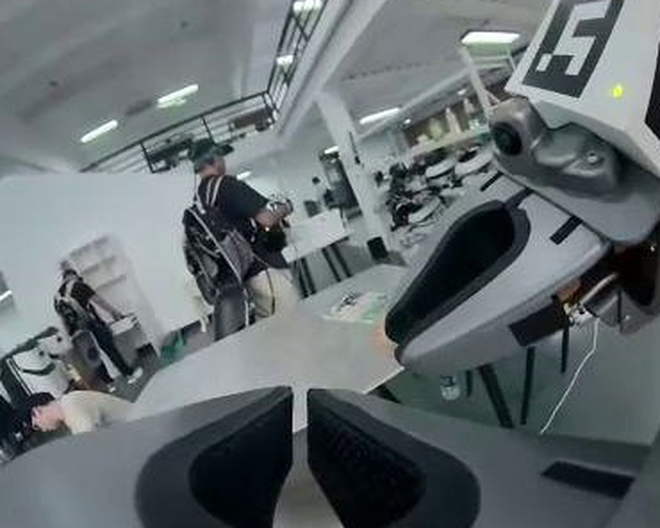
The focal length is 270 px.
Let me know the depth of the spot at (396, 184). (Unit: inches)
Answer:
approximately 123 in
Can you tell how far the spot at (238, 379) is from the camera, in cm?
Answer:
approximately 77 cm
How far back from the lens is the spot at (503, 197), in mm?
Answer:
approximately 132 mm
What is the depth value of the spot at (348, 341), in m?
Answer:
approximately 0.76 m
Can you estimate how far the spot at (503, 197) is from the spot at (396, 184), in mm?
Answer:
approximately 3221 mm
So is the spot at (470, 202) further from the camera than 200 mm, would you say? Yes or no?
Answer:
no
